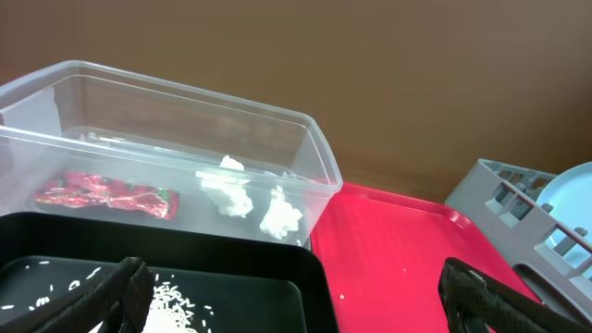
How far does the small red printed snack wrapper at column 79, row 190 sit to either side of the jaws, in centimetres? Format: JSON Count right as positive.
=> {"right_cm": -19.1}
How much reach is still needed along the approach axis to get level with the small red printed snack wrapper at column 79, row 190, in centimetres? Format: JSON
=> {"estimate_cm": 15.6}
